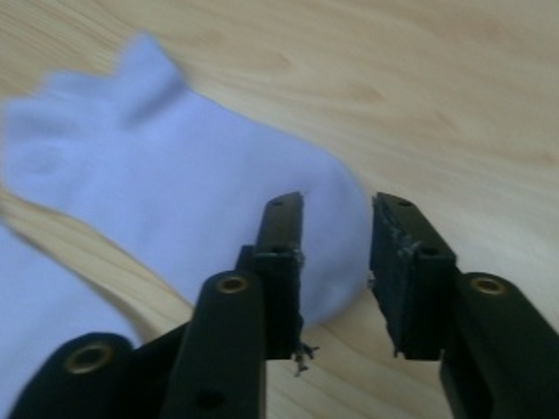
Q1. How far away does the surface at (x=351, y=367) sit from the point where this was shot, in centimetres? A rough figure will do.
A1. Looks like 15 cm.

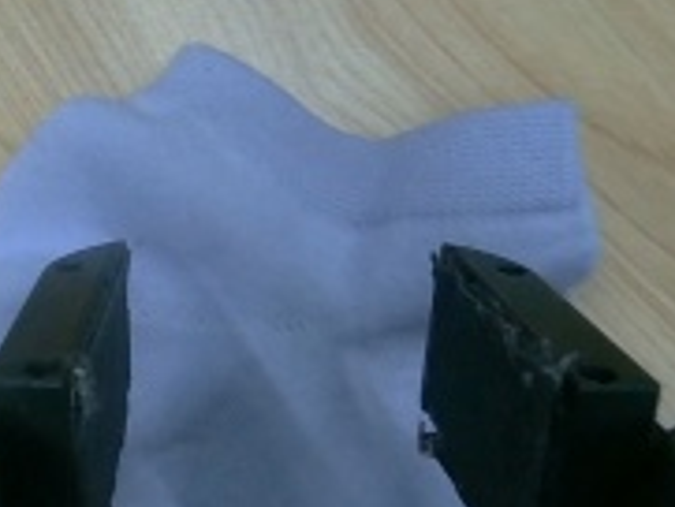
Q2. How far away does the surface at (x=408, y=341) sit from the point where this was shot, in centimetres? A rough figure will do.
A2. Looks like 12 cm.

